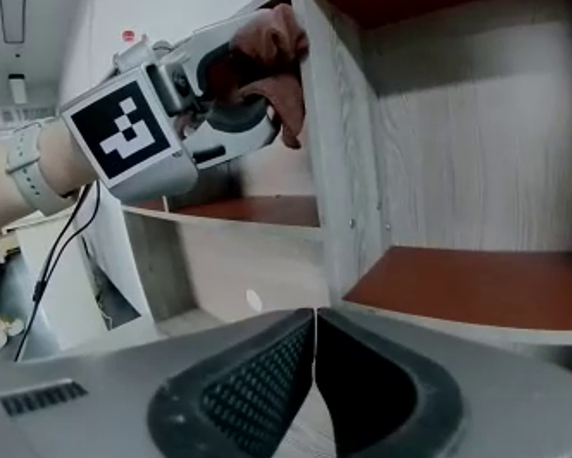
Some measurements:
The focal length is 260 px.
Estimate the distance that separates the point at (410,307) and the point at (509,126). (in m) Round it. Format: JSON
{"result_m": 0.20}

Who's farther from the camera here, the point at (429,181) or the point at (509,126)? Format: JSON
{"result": "point at (429,181)"}

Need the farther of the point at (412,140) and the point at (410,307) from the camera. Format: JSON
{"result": "point at (412,140)"}

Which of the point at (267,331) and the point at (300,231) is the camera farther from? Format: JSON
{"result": "point at (300,231)"}

